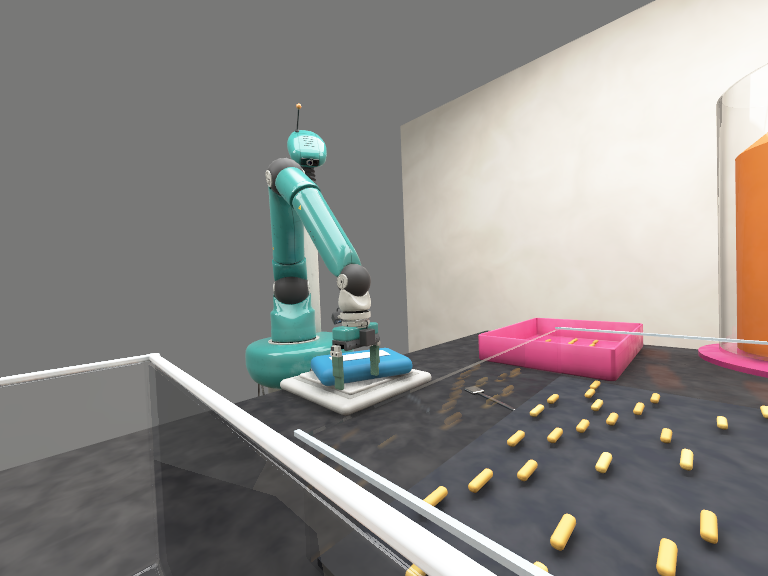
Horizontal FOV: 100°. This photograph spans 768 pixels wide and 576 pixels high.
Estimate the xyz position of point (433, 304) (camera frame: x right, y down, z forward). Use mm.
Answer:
(446, 149, 2898)

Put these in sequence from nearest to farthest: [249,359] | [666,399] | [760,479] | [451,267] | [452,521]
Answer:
[452,521], [760,479], [666,399], [249,359], [451,267]

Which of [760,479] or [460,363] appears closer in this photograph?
[760,479]

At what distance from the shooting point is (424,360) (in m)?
1.158

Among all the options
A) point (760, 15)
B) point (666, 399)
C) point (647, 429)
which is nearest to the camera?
point (647, 429)

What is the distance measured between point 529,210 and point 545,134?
504mm

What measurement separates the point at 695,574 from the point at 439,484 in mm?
260

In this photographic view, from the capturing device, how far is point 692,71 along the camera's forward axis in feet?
5.463

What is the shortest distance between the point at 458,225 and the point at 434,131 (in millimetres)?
872

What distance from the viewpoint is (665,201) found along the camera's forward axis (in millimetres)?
1762

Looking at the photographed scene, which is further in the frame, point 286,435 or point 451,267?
point 451,267

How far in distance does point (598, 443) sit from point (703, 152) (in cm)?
194.6

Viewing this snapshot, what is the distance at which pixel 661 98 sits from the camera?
1.754 m

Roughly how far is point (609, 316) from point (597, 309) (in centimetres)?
7.4

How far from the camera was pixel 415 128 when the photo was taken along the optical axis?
9.680 ft

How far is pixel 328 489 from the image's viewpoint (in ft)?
0.364

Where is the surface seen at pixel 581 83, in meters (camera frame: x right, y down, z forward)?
(1.237, -1.281, 2.015)

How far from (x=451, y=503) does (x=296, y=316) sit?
0.780 m

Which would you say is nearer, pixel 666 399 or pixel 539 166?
pixel 666 399

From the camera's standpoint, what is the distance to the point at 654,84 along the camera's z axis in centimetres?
177.2

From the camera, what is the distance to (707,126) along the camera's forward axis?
5.368 feet

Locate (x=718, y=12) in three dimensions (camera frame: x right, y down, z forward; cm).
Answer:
(165.5, -136.3, 159.2)

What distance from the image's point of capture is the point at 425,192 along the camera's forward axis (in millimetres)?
2904
